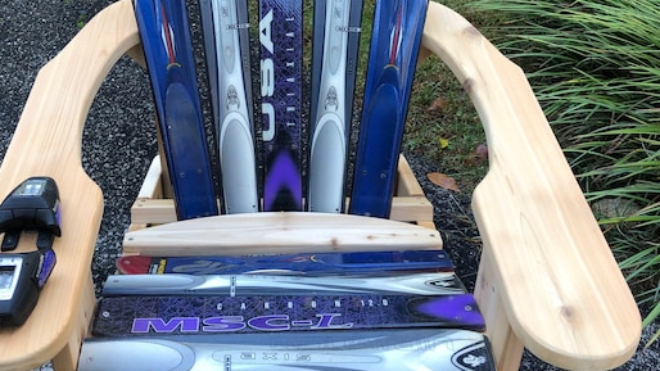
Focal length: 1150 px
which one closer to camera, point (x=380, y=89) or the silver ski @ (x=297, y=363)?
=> the silver ski @ (x=297, y=363)
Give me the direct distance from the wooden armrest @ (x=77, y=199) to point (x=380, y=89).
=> 0.6 m
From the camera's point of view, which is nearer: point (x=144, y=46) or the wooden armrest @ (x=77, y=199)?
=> the wooden armrest @ (x=77, y=199)
